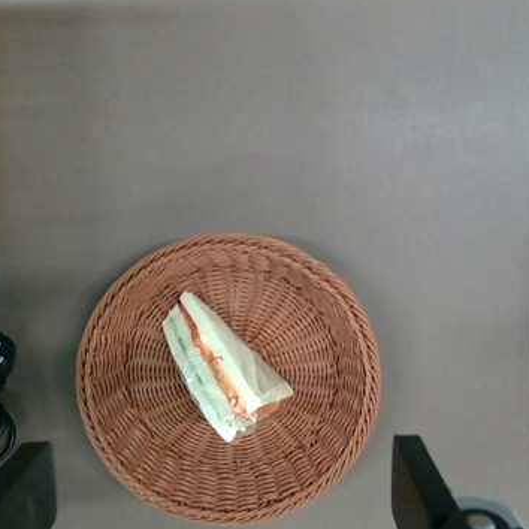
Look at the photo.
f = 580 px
(1) Estimate depth: the sandwich. I need it in cm.
Solution: 51.4
(2) how wide would u say the basket is
I need it in cm.
Solution: 29.2
(3) How far is the sandwich near (x=223, y=366) from the basket near (x=117, y=411)? I need it in cm.
Solution: 14.8
(4) If I'm looking through this camera, how far away is the basket? I need it in cm.
Solution: 58.3
